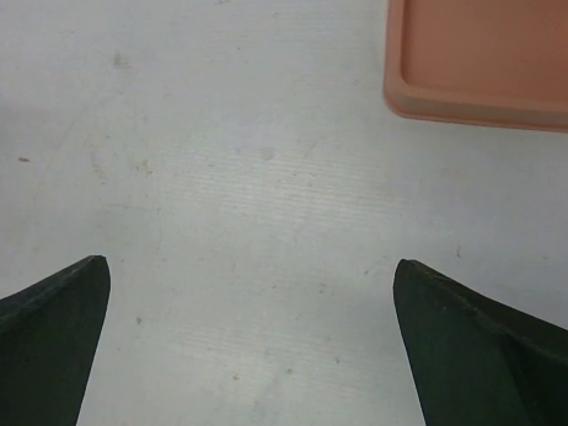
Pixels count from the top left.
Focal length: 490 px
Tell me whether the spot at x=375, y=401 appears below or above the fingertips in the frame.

below

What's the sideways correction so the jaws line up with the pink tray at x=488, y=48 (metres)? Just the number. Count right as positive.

0.157

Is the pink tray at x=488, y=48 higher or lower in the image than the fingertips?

higher

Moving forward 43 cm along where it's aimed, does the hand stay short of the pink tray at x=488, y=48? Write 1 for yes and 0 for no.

0

